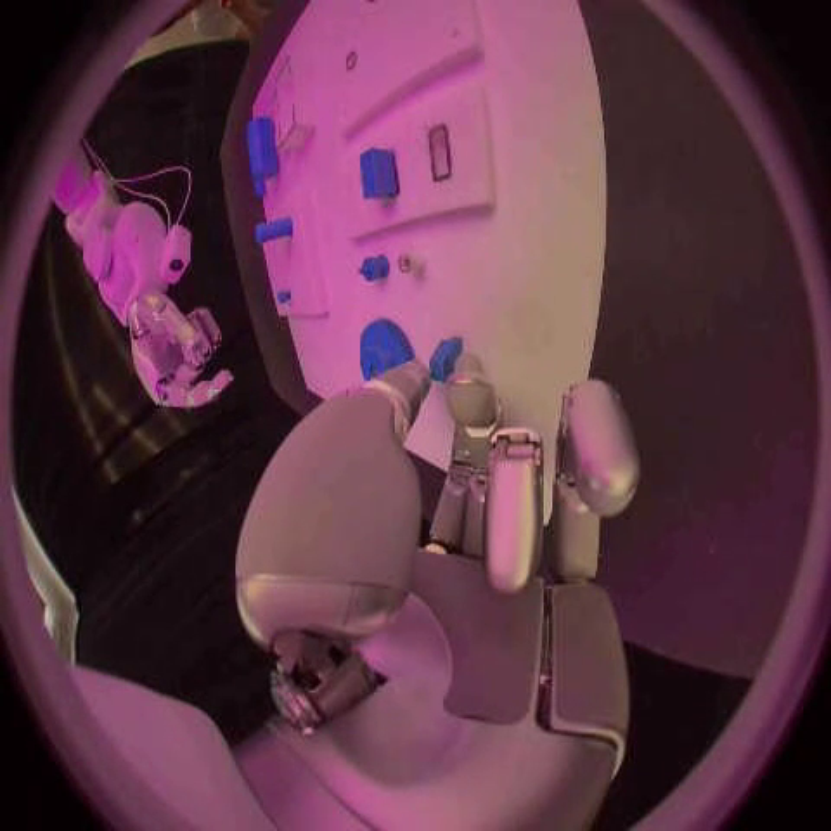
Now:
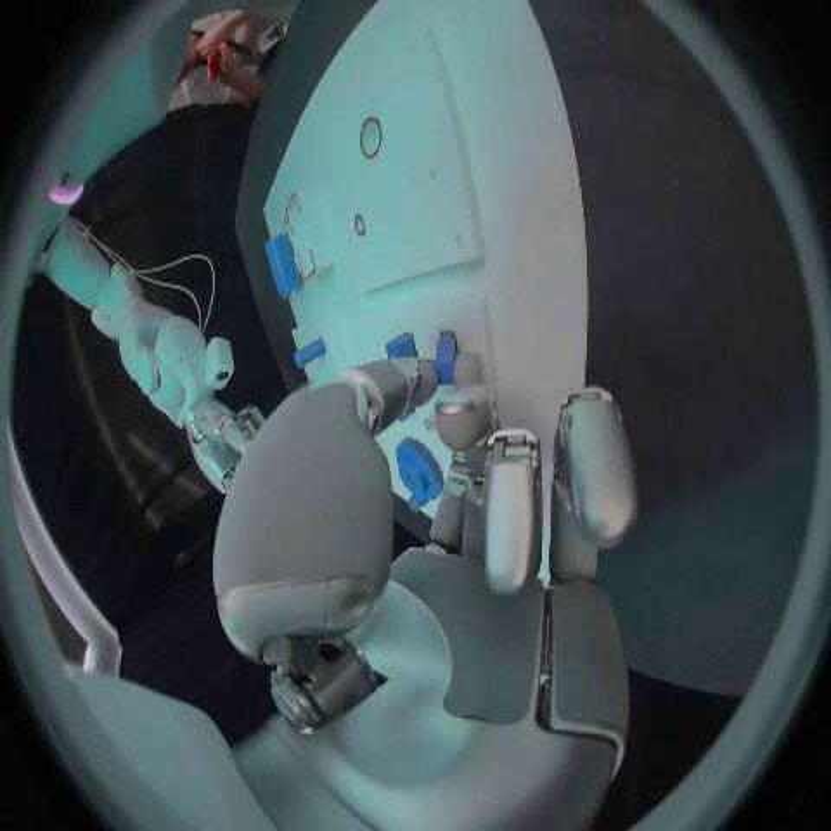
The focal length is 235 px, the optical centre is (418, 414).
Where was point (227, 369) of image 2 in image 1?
[182, 258]
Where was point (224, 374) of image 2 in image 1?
[178, 264]
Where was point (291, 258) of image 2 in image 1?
[271, 135]
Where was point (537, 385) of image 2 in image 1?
[556, 192]
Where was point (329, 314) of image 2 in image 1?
[302, 185]
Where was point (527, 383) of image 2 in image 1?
[542, 190]
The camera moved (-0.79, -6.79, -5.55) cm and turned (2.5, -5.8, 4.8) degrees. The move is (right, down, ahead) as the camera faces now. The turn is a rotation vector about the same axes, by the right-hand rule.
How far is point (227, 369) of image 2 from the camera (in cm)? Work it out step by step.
In image 1: (182, 258)
Lens distortion: too large to triangulate
Estimated depth ≈ 25.5 cm
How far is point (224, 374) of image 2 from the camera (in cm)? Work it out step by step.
In image 1: (178, 264)
Lens distortion: too large to triangulate
Estimated depth ≈ 25.9 cm
